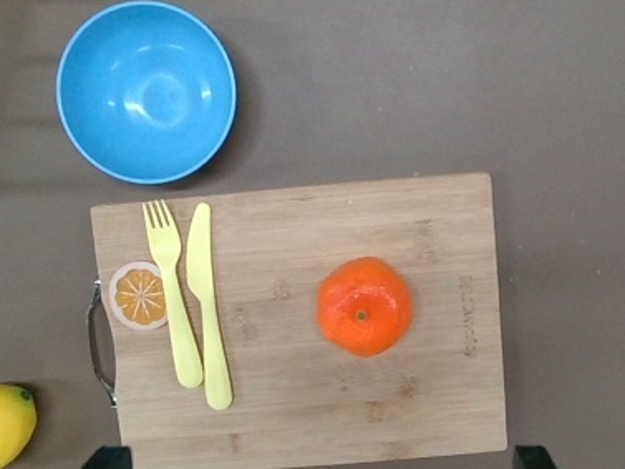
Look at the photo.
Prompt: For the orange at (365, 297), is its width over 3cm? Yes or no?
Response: Yes

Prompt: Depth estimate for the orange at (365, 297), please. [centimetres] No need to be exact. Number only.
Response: 48

